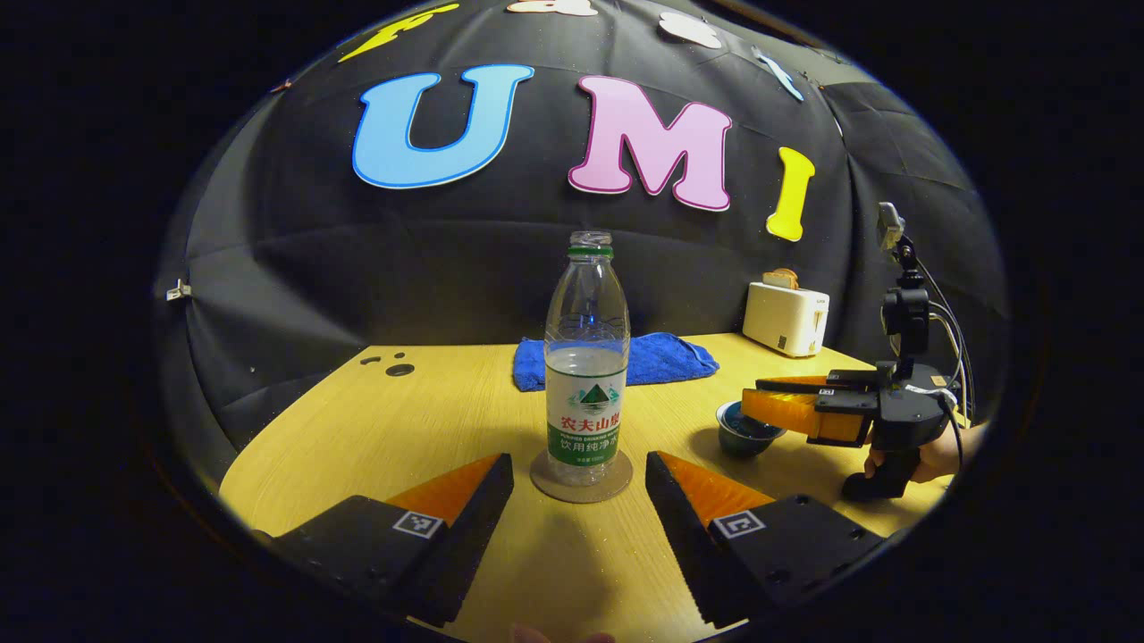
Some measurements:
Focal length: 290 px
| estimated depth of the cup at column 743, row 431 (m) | 0.22 |
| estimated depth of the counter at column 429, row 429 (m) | 0.28 |
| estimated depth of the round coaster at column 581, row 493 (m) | 0.21 |
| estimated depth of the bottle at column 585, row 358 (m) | 0.18 |
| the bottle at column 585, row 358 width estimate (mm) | 55 |
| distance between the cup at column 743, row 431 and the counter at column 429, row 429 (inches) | 13 |
